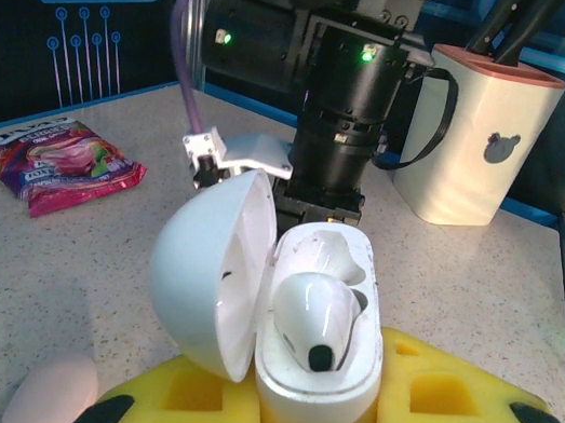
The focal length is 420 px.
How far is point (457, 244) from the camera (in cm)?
52.1
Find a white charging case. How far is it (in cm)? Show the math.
Pixel: (201, 267)
Edges: (187, 203), (375, 400)
Apparent size = √((375 - 187)² + (400 - 203)²) = 272 px
Physical size ≈ 4.4 cm
Distance from the camera = focal length × physical size / apparent size = 420 × 4.4 / 272 = 6.8 cm
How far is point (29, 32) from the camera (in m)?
0.565
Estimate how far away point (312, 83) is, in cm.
27.6
